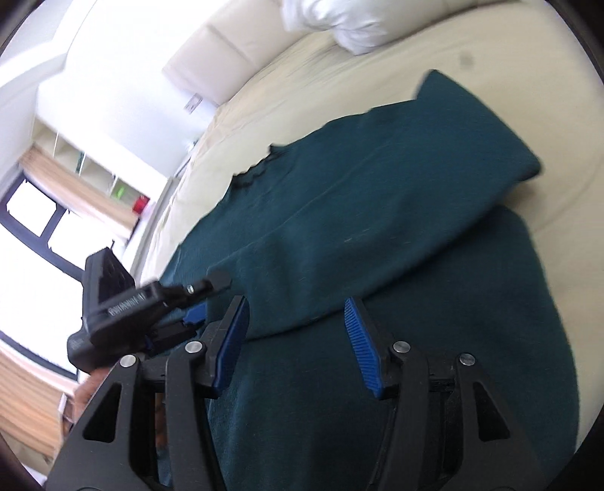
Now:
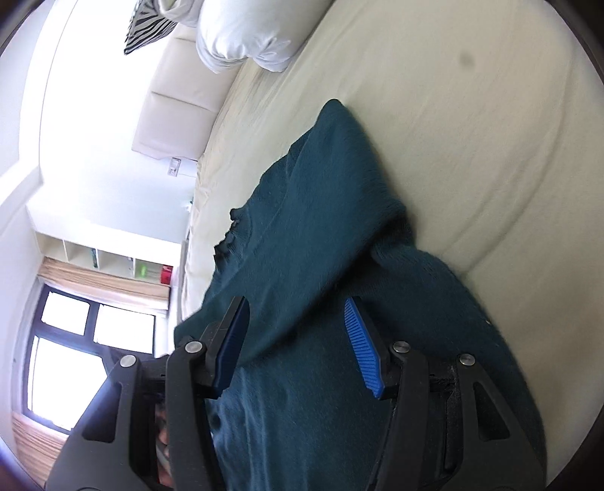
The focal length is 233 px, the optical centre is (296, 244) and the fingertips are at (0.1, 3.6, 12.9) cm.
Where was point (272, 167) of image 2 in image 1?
[343, 118]
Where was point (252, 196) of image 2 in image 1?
[305, 138]
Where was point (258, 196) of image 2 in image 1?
[315, 138]
